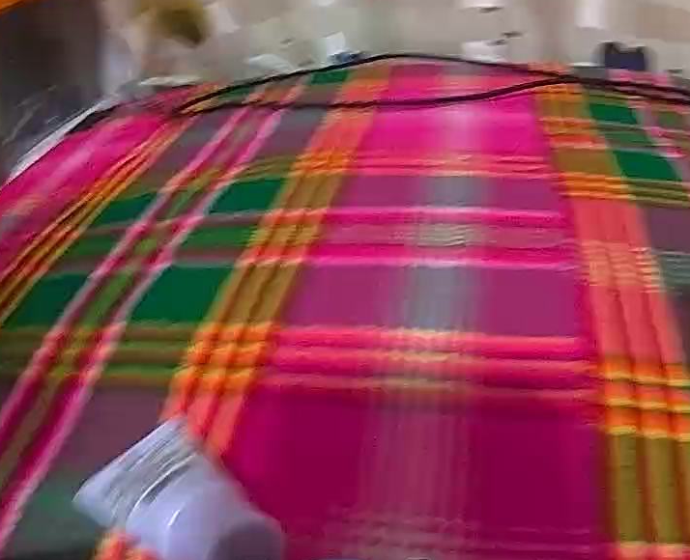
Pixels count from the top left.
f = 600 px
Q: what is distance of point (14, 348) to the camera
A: 8.9 in.
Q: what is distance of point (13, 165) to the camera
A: 17.7 in.
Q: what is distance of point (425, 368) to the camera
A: 7.0 in.
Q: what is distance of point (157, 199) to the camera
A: 12.3 in.
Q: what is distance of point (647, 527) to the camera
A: 4.8 in.
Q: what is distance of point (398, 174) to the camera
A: 11.3 in.
